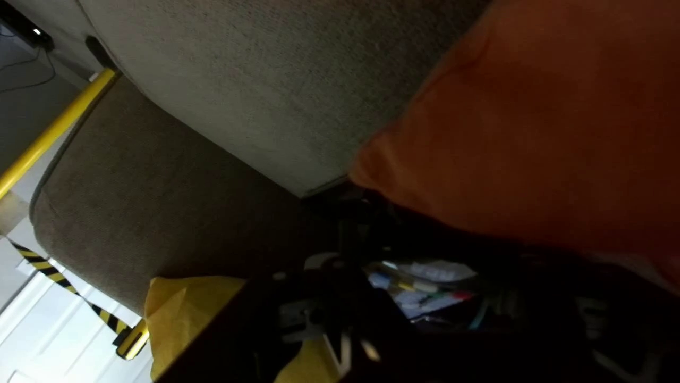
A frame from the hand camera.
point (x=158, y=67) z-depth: 356 mm
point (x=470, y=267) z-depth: 152 mm
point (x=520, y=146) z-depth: 113 mm
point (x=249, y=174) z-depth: 582 mm
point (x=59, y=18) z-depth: 1906 mm
